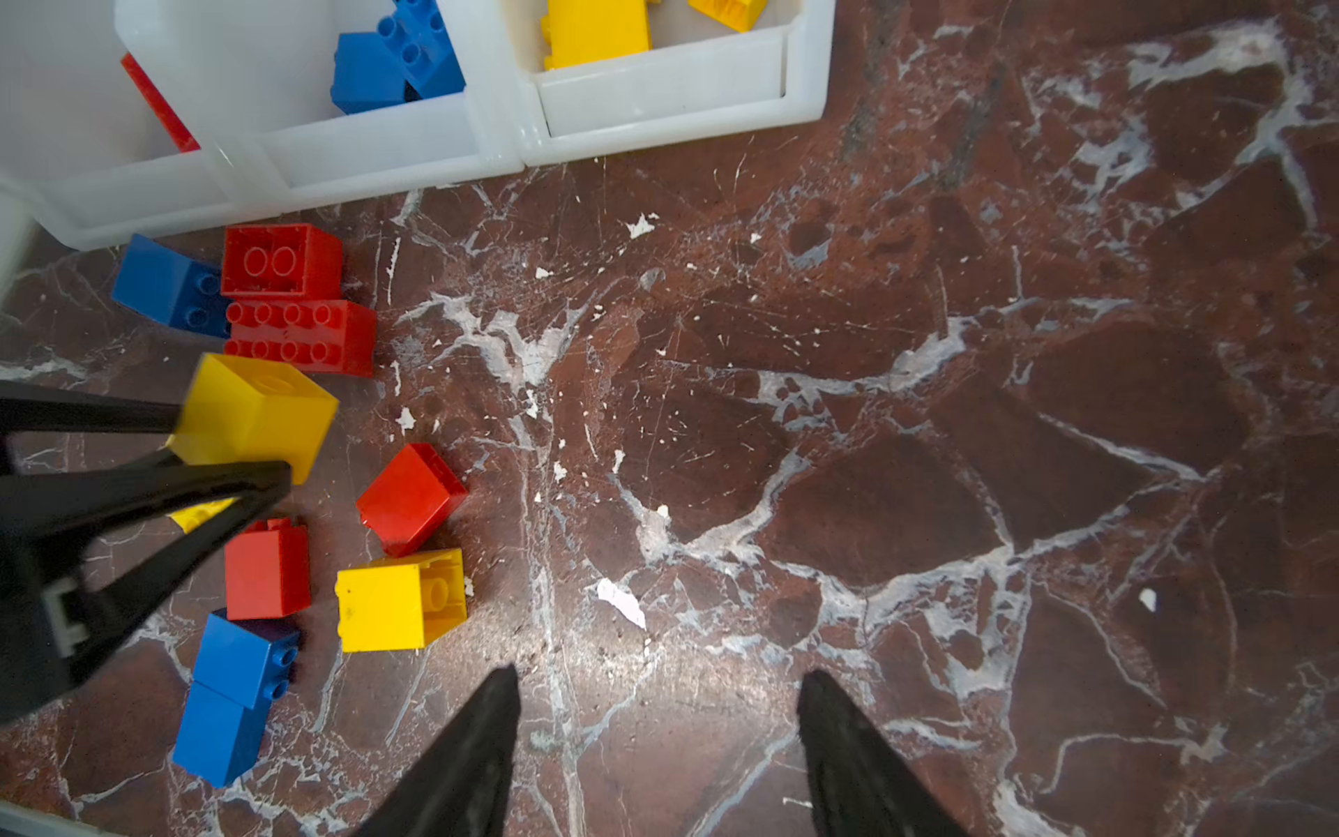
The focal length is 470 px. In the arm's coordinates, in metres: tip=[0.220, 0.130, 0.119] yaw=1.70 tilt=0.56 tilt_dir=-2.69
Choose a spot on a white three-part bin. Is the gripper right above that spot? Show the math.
White three-part bin: at (653, 95)
Going straight down, the gripper lands at: (699, 562)
Error right in the image ~ -0.011 m
Error up in the image ~ 0.169 m
Image right, in the arm's axes = (cos(yaw), sin(yaw)) = (cos(1.70), sin(1.70)) = (-0.129, 0.992)
Image up, in the arm's axes = (-sin(yaw), cos(yaw)) = (-0.992, -0.129)
Move = error right * image right + error up * image up = -0.011 * (-0.129, 0.992) + 0.169 * (-0.992, -0.129) = (-0.166, -0.033) m
New position = tip + move = (0.220, 0.130) + (-0.166, -0.033) = (0.054, 0.097) m
Length of the move = sqrt((-0.166)**2 + (-0.033)**2) = 0.169 m
Lined up (within 0.02 m)? 0.169 >= 0.02, so no
